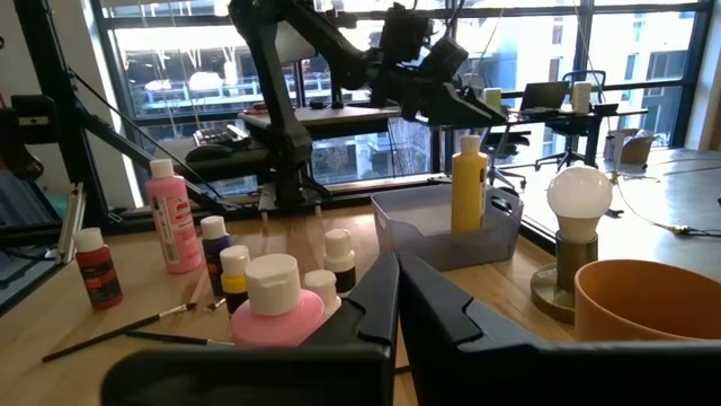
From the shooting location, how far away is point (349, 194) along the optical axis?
83.0 cm

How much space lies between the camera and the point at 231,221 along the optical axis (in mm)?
741

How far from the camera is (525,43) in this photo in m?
3.55

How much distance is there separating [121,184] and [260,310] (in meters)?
3.77

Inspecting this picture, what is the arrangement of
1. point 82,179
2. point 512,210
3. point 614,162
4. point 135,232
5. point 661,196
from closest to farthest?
point 512,210 → point 82,179 → point 135,232 → point 661,196 → point 614,162

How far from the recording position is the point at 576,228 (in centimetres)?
36.5

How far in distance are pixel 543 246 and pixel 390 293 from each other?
0.54 meters

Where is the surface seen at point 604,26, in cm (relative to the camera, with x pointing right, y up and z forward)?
(238.0, 180.9, 367.6)

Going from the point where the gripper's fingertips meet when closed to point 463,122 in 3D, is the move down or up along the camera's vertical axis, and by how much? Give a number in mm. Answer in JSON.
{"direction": "up", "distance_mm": 130}

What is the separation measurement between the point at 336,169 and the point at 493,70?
1.83 m

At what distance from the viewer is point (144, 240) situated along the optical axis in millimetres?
665

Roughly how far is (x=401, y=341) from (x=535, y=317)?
15.1 centimetres

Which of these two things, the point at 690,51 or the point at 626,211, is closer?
the point at 626,211

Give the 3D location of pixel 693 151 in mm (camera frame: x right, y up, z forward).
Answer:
(3698, 611, 4144)

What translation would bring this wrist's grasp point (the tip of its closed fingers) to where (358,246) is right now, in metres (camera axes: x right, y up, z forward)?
(-0.027, -0.048, 0.485)

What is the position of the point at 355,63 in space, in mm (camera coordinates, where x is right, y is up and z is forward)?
(-22, 222, 574)

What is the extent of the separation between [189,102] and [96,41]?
840mm

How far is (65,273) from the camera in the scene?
55.5cm

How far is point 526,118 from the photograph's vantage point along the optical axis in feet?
8.51

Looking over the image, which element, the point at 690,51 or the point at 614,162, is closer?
the point at 614,162

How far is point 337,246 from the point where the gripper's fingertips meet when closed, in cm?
27.8

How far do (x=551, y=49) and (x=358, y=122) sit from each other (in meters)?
3.27

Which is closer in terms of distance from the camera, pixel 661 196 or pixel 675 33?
pixel 661 196

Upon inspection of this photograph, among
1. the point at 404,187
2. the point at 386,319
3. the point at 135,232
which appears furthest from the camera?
the point at 404,187

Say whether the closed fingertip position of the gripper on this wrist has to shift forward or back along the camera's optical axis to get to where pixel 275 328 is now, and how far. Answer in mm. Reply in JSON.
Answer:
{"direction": "forward", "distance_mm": 71}

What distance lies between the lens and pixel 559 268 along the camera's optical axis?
1.320 feet

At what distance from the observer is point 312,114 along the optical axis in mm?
1311
